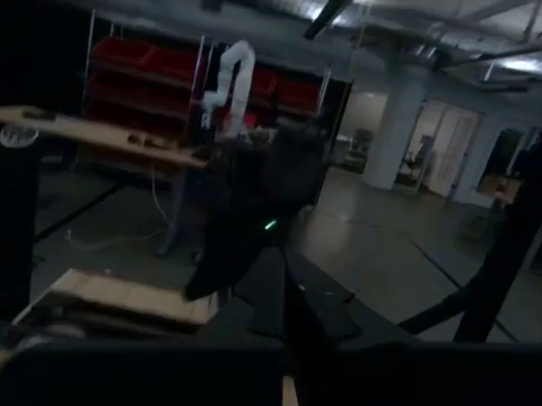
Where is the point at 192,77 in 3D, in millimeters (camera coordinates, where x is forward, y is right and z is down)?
(3834, -834, -1330)

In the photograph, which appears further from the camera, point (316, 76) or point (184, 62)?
point (316, 76)

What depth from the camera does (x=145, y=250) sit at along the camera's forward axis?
2.84m

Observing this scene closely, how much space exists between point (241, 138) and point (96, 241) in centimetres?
139.1

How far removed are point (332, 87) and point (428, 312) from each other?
4574 millimetres

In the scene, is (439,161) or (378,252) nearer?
(378,252)

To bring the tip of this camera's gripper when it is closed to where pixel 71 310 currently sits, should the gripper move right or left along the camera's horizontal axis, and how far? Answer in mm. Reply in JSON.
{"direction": "left", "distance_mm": 361}

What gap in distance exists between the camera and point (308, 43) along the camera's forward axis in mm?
4976

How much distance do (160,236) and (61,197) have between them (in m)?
1.15

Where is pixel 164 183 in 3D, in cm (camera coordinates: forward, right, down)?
(396.7, -117.6, -21.6)

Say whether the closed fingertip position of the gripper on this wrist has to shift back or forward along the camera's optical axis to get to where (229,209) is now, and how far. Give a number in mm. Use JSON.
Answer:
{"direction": "forward", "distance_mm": 328}

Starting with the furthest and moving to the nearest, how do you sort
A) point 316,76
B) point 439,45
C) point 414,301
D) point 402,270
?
1. point 439,45
2. point 316,76
3. point 402,270
4. point 414,301

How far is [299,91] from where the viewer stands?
4.55 meters

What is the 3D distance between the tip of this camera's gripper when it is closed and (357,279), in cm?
336.0

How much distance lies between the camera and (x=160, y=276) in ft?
8.38

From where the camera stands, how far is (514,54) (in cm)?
487.5

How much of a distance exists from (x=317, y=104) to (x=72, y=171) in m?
3.10

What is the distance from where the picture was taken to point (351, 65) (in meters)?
5.23

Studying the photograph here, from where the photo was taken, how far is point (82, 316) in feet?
2.06

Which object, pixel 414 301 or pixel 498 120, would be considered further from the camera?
pixel 498 120

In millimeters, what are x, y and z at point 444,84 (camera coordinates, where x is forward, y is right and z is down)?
(5344, 2476, -1707)

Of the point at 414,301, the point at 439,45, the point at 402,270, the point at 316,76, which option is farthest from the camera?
the point at 439,45

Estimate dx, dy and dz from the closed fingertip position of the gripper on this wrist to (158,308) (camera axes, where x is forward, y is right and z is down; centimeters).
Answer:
(61.1, -23.1, 19.2)

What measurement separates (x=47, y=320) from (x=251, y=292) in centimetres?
66.6

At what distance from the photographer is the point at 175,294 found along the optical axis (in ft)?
2.60

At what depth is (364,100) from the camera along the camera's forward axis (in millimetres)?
5399

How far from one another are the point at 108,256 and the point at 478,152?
524.8 cm
